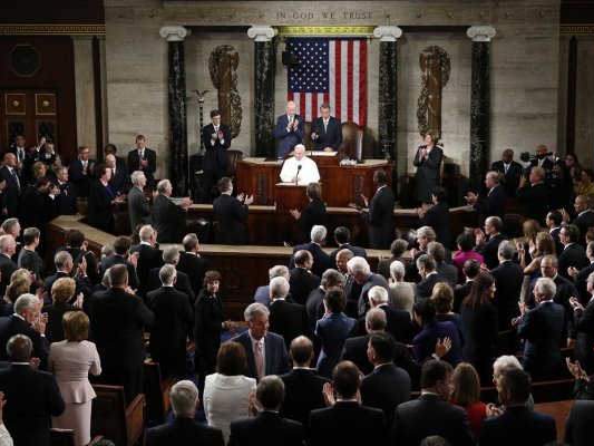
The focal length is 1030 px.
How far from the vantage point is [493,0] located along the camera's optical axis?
19.0 metres

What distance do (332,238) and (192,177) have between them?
529cm

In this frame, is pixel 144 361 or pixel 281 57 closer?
pixel 144 361

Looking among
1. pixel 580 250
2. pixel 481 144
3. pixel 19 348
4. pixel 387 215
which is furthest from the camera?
pixel 481 144

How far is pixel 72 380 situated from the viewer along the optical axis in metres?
8.23

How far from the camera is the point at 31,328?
8.52 metres

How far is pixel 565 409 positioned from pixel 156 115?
519 inches

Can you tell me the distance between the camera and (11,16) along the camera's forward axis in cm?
2088

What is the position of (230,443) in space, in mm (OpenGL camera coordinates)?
(-427, -1407, -6610)

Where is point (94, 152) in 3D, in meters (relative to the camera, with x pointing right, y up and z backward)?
(-4.08, 1.43, -20.83)

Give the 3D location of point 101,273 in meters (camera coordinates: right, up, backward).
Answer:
(-2.18, -0.57, -11.59)

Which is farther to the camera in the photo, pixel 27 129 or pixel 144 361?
pixel 27 129

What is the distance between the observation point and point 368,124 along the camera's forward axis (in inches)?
791

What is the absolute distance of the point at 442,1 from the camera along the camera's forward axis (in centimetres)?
1900

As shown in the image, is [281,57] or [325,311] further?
[281,57]

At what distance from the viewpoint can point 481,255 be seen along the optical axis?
40.0 ft

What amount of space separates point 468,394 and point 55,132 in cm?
1585

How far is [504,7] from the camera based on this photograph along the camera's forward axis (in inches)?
749

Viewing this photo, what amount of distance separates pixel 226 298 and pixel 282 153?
15.5 ft

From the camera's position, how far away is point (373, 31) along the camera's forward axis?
1936 cm

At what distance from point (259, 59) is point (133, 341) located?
36.1ft

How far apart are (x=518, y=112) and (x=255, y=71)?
198 inches

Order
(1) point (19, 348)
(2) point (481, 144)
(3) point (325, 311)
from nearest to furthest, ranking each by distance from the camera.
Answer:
(1) point (19, 348), (3) point (325, 311), (2) point (481, 144)
